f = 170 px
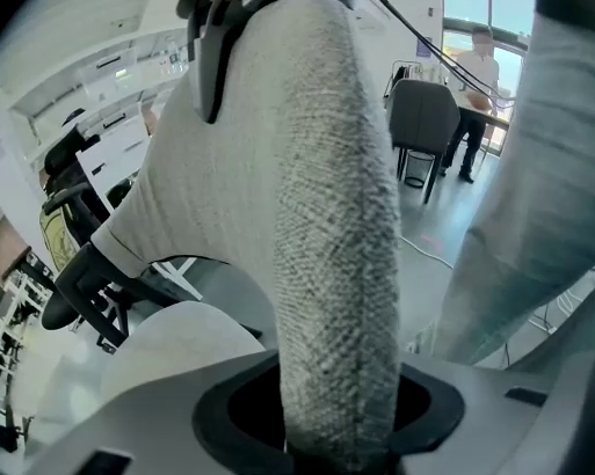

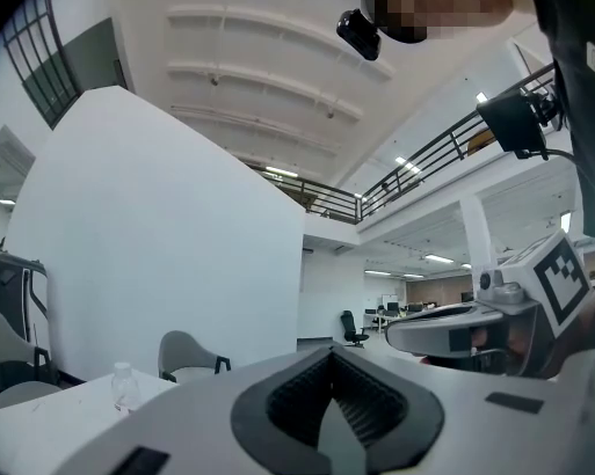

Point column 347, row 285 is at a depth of 182 inches.
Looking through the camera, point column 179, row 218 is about 55 inches away.
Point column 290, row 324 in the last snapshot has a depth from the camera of 57 inches.
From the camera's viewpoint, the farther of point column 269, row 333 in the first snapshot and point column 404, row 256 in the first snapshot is point column 404, row 256 in the first snapshot.
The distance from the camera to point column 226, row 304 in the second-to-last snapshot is 31 inches.
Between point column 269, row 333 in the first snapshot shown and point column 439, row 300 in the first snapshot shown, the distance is 31 inches.
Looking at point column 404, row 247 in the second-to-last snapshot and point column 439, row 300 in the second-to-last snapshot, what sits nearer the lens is point column 439, row 300 in the second-to-last snapshot.
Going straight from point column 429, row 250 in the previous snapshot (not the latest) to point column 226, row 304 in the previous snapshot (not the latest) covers 44 inches.
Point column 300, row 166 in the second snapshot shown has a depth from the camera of 257 inches.
